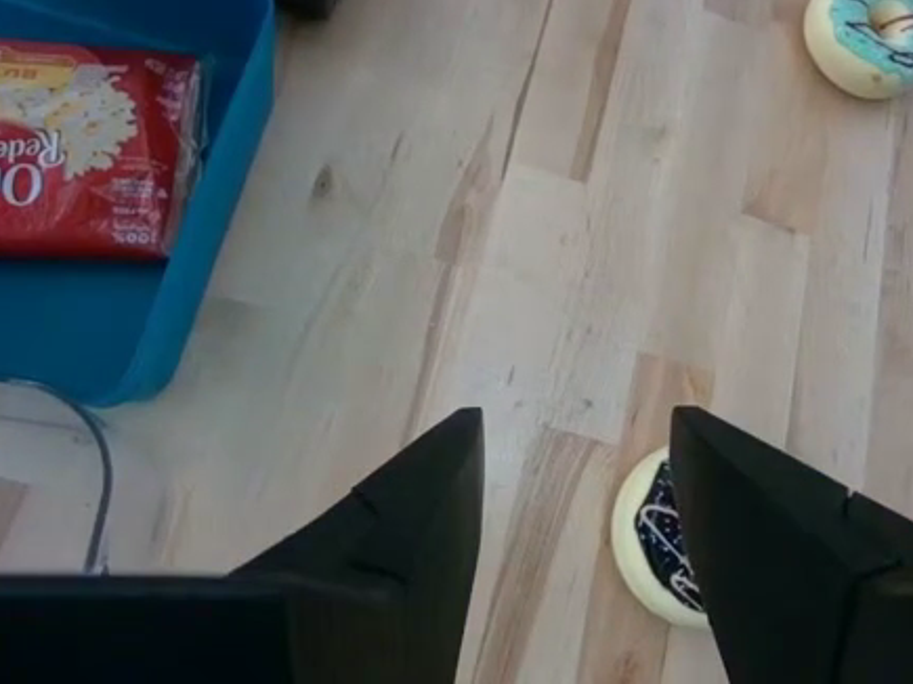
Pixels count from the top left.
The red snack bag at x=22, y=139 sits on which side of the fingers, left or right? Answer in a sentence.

The lateral correction needed for the red snack bag at x=22, y=139 is to the left.

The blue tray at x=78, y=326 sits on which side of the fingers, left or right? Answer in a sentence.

The lateral correction needed for the blue tray at x=78, y=326 is to the left.

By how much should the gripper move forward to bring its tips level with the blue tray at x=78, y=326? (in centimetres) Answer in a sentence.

For the fingertips to be even with the blue tray at x=78, y=326, the arm must advance 18 cm.

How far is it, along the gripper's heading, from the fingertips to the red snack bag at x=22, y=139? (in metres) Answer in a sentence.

Depth-wise, along the approach, the red snack bag at x=22, y=139 lies in front of the fingers by 0.19 m.

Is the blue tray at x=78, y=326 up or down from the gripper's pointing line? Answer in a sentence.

In the tool frame, pointing straight at the blue tray at x=78, y=326 requires the gripper to move down.

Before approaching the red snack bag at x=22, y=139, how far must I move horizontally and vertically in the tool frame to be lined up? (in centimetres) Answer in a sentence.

The sideways and vertical offset from the gripper's axis to the red snack bag at x=22, y=139 is 22 cm to the left and 3 cm up.

